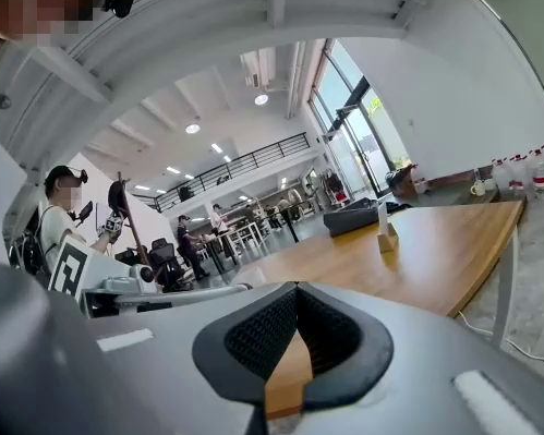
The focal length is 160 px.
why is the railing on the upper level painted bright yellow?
It isn't yellow, the upper-level railing is black.
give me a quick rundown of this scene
It's a bright, high-ceilinged indoor workspace seen past a gripper's dark textured fingertips, with a wooden table just beyond. Several people are standing around in the background, including one in a cap on the left, near other tables and equipment. Tall windows let in daylight on the right, and there are clear bottles near the right edge.
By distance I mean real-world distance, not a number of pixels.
Tell me how far it is between point (x=291, y=95) and point (x=188, y=264). Tell me briefly.
6.14 m
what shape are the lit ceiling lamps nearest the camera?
round
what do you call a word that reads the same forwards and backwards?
a palindrome
Camera-to-spot at (x=387, y=241) range? Tell me briefly.
0.42 m, roughly.
